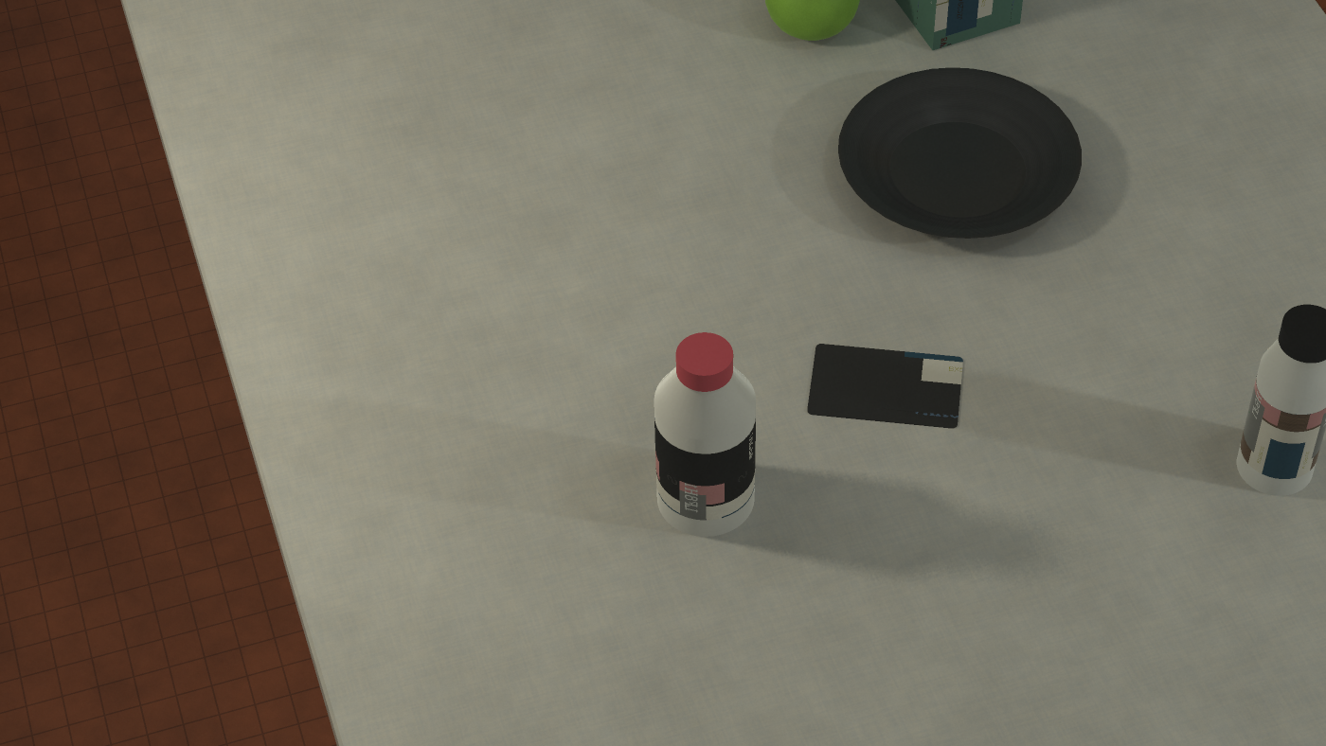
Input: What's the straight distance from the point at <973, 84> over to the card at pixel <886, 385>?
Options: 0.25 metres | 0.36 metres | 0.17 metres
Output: 0.25 metres
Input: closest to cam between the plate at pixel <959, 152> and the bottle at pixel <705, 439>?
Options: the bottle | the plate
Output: the bottle
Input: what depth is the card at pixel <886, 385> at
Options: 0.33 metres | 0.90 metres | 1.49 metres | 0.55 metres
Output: 1.49 metres
